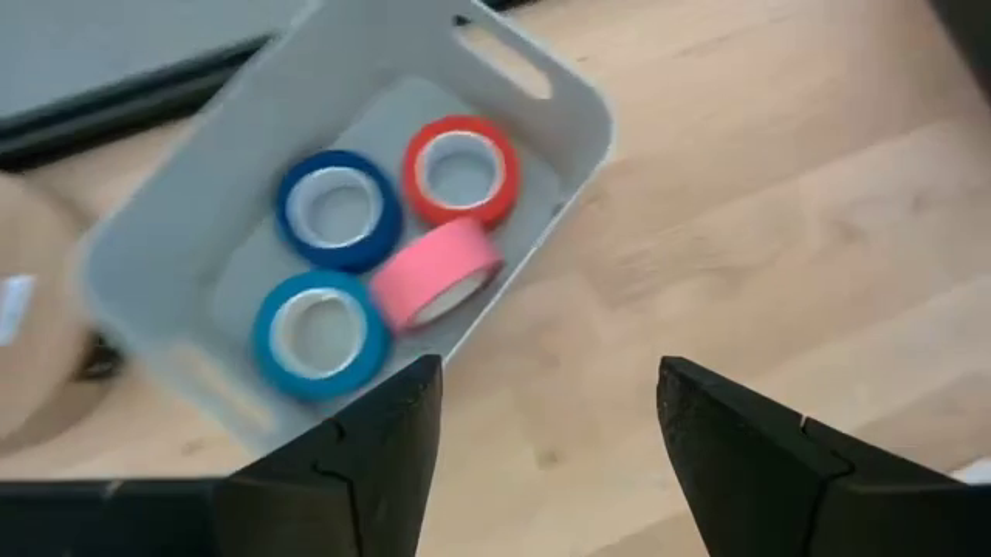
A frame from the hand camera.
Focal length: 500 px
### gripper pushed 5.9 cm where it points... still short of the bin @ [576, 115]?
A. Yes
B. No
A. Yes

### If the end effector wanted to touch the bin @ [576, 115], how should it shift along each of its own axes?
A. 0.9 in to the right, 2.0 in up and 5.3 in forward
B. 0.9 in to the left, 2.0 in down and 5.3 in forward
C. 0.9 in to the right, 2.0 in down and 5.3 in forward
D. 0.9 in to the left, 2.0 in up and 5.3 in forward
A. 0.9 in to the right, 2.0 in up and 5.3 in forward

